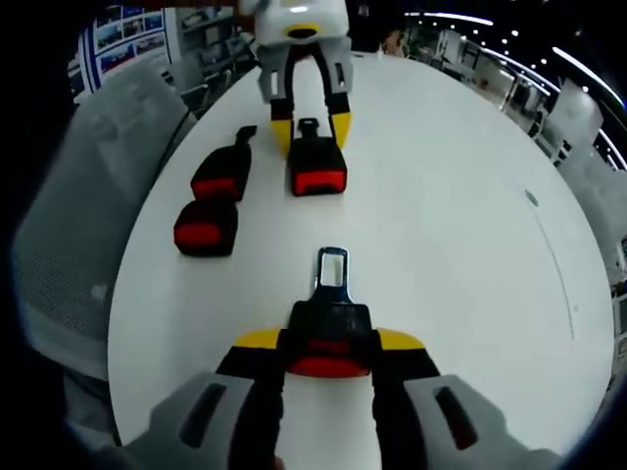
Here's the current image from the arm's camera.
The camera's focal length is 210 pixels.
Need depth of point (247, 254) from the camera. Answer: approx. 161 millimeters
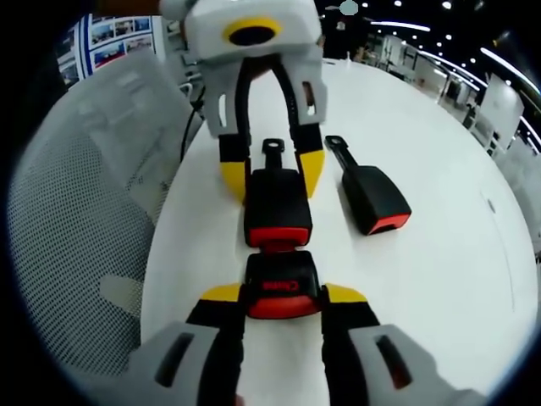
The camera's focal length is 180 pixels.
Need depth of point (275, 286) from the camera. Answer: approx. 107 millimeters
